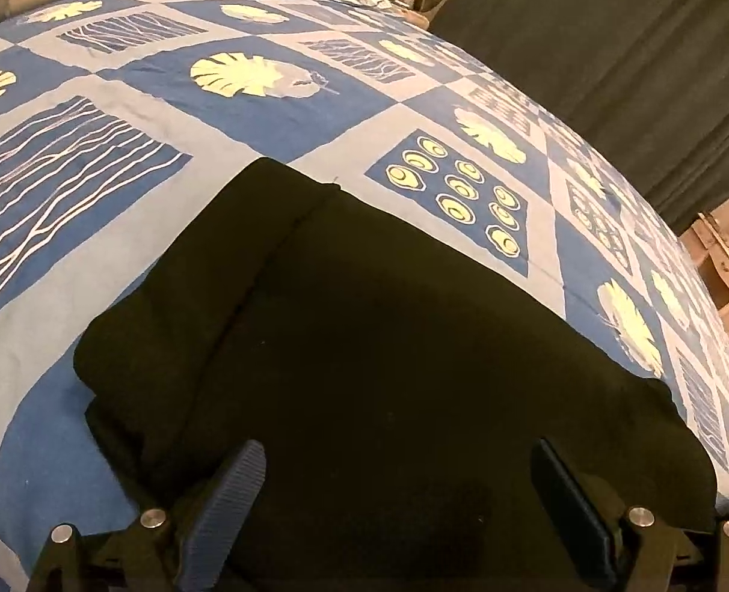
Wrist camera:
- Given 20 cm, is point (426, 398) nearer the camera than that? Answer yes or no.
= yes
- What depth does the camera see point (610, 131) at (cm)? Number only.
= 224.2
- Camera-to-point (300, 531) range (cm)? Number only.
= 10.6
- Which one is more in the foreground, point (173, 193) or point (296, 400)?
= point (296, 400)
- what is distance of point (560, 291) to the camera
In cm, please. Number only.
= 29.1
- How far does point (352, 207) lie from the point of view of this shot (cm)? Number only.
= 17.7
